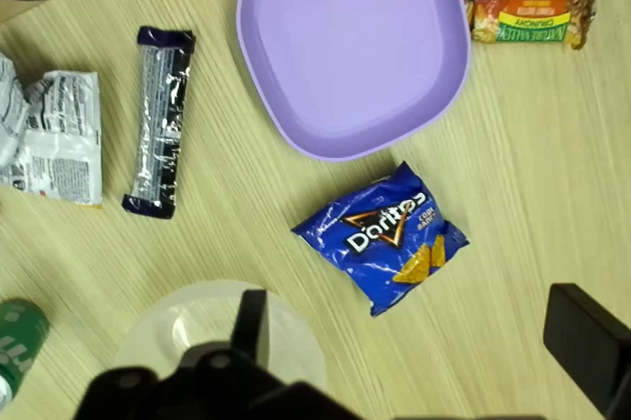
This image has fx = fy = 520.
(1) Check whether the width of the packet near (x=379, y=232) is under 200 mm. Write 1 for yes and 0 for no.
Solution: 1
